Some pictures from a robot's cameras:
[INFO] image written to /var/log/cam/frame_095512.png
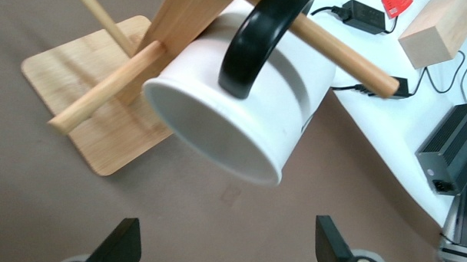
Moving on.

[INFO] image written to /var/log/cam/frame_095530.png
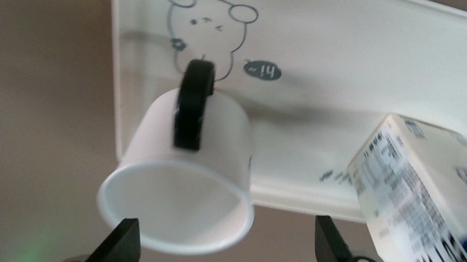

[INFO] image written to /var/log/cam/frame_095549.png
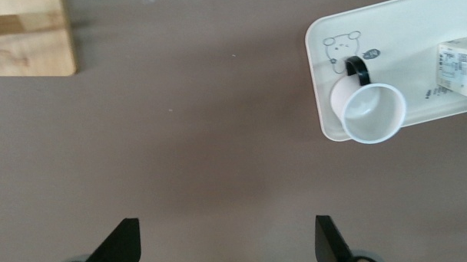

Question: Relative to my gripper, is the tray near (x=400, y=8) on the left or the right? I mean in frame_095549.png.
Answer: Right.

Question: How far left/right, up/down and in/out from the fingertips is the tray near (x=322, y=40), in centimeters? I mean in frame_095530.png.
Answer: Right 6.1 centimeters, up 10.7 centimeters, forward 4.7 centimeters.

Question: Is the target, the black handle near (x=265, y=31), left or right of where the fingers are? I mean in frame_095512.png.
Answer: Right.

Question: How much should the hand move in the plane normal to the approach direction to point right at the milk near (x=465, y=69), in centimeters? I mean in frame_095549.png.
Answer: Right 32.7 centimeters, up 10.0 centimeters.

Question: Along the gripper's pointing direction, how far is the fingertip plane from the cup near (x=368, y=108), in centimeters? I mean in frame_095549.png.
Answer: 35.7 centimeters.

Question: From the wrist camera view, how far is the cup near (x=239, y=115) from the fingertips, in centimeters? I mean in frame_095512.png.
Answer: 6.7 centimeters.

